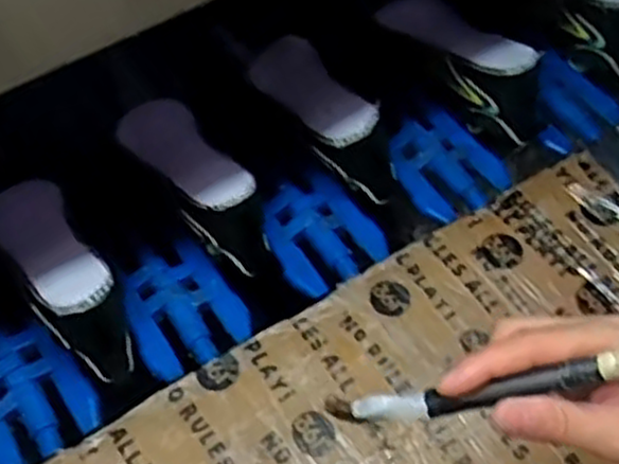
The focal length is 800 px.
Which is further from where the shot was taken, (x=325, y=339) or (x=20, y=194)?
(x=20, y=194)

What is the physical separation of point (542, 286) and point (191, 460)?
307mm

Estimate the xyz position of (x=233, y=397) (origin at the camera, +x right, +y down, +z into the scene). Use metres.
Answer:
(-0.057, 0.124, 0.602)

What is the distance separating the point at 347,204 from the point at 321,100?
9.7cm

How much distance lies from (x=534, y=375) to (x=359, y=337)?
0.847 ft

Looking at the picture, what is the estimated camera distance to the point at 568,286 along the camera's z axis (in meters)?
0.651

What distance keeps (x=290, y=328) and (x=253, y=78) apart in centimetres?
26.0

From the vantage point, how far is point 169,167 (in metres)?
0.676

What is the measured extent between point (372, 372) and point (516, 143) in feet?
0.937

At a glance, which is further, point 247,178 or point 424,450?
point 247,178

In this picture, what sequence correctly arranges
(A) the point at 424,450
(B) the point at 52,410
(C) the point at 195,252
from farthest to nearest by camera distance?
(C) the point at 195,252 → (B) the point at 52,410 → (A) the point at 424,450

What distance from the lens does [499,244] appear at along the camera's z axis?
2.199ft

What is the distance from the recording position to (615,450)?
370mm

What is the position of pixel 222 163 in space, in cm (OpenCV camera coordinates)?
(-7.3, -5.7, 66.9)

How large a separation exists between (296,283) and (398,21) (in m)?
0.287

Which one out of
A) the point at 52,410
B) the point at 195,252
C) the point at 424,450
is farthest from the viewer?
the point at 195,252

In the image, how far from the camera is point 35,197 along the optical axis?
68.7 centimetres

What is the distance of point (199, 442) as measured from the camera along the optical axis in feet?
1.916

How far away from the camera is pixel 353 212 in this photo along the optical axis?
72.9 cm

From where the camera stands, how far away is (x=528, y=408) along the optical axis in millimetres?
378

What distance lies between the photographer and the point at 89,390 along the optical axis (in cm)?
64.9

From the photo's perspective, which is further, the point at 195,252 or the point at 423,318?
the point at 195,252

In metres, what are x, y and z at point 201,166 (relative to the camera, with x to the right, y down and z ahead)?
(-0.090, -0.054, 0.669)
